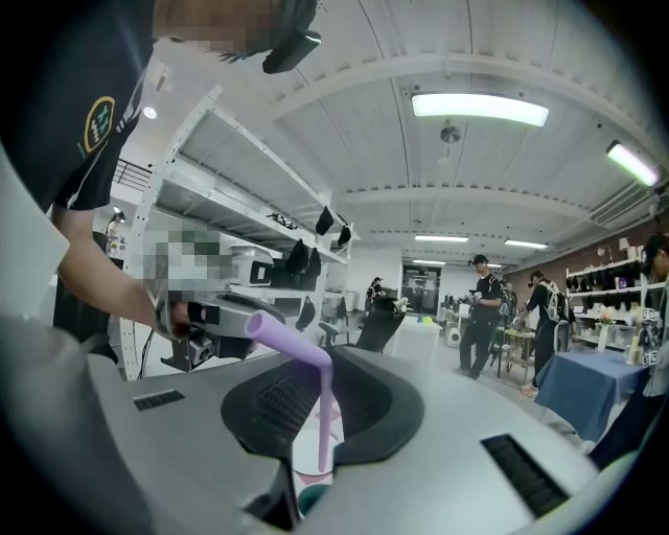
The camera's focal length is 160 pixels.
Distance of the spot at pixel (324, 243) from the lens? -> About 7.9 feet
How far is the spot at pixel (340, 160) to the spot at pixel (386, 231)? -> About 8.8 feet
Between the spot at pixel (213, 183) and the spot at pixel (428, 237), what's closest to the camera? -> The spot at pixel (213, 183)
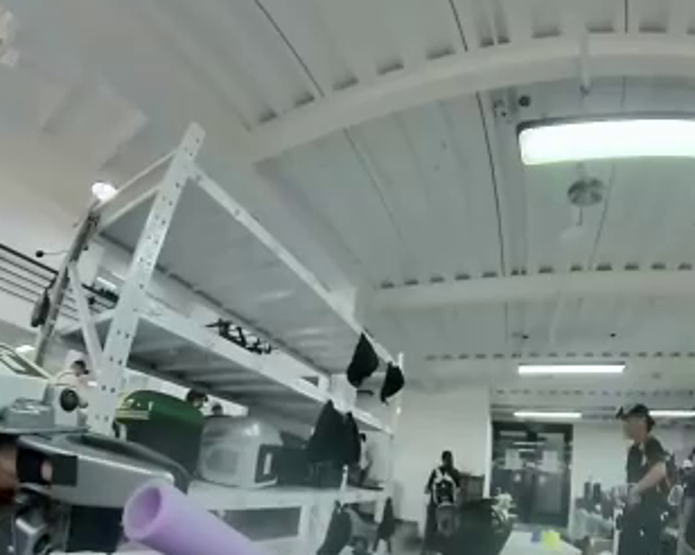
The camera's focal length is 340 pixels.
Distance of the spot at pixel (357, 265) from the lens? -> About 10.3 feet
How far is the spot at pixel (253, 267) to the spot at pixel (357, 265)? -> About 6.1 feet
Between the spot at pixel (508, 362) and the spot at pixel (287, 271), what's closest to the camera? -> The spot at pixel (287, 271)
